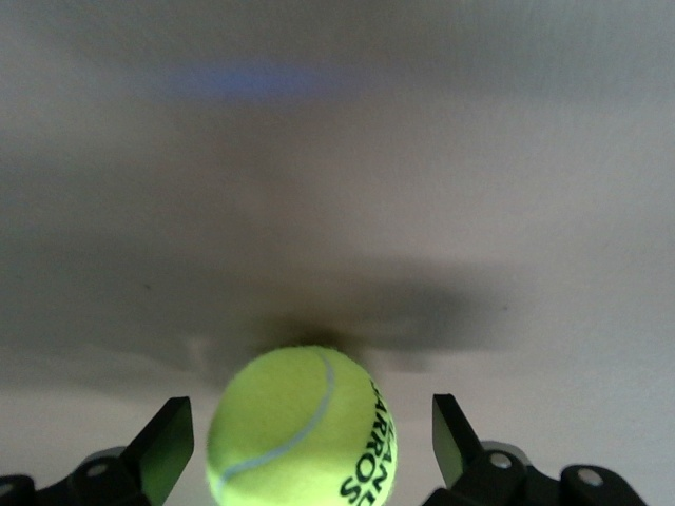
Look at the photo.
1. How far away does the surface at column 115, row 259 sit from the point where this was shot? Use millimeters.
The surface at column 115, row 259 sits about 136 millimeters away.
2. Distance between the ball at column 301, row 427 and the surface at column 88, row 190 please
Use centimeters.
My estimate is 9.4 centimeters.
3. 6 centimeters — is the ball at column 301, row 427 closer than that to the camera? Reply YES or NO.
NO.
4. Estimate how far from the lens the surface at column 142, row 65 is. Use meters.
About 0.098 meters.
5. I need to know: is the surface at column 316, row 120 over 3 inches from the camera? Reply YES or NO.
YES.
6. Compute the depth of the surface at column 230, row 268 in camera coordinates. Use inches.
About 5.4 inches from the camera.
